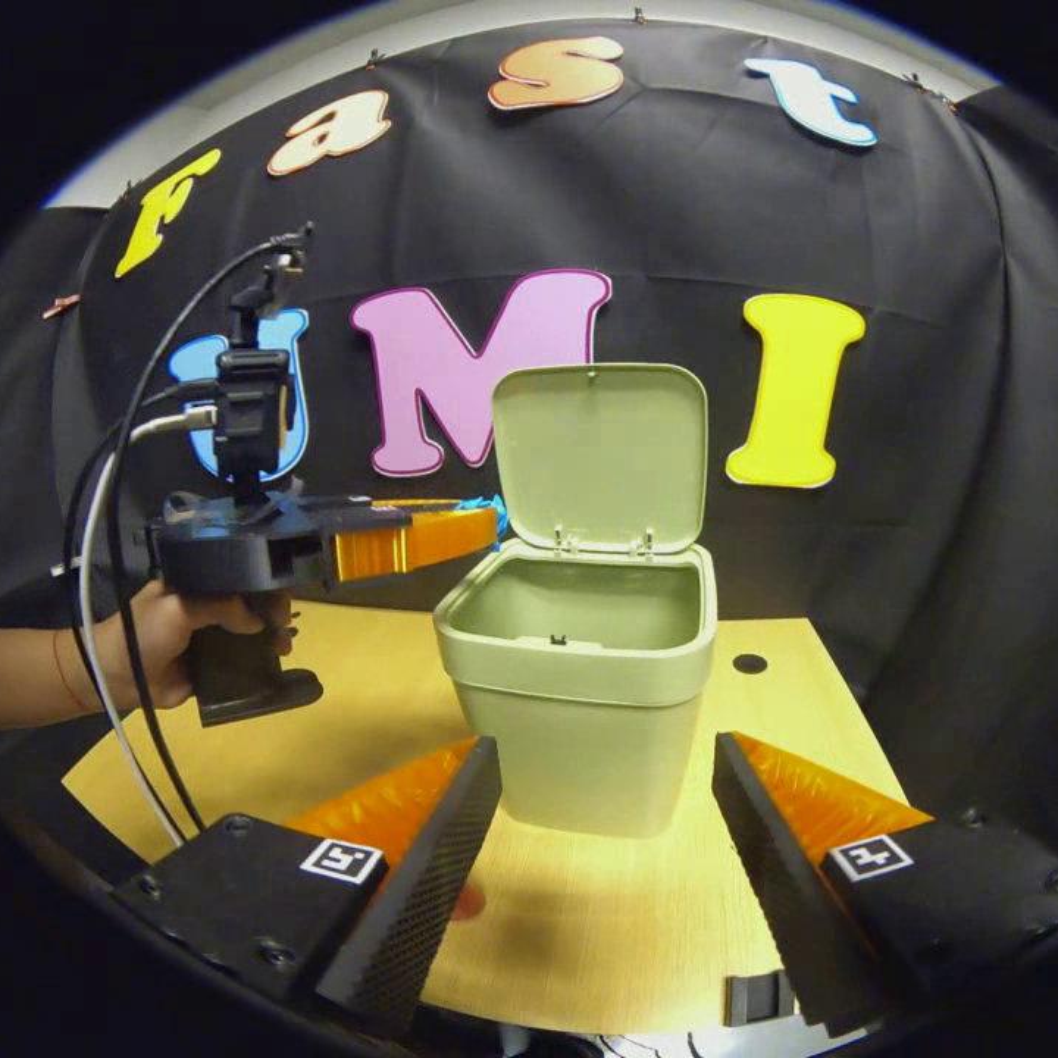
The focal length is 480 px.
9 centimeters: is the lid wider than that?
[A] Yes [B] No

A

